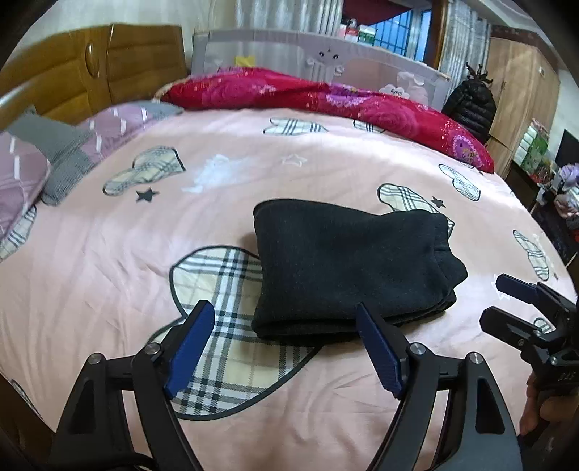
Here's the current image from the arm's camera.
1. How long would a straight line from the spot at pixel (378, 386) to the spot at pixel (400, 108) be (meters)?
0.970
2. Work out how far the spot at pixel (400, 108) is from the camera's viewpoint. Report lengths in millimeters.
714
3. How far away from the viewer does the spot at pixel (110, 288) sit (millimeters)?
206
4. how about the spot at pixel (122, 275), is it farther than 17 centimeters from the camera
yes
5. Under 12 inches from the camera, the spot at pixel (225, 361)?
yes
